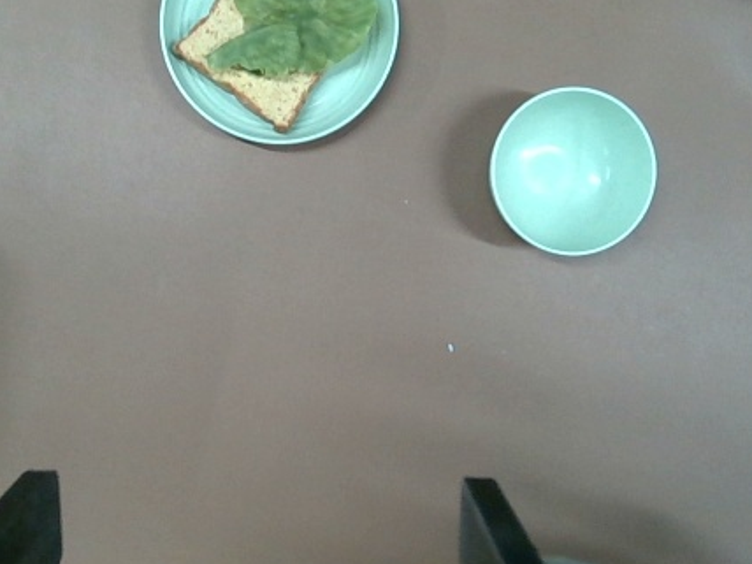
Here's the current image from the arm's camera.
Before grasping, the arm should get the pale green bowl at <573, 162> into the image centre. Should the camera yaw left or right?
right
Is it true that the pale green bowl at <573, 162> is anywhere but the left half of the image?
yes
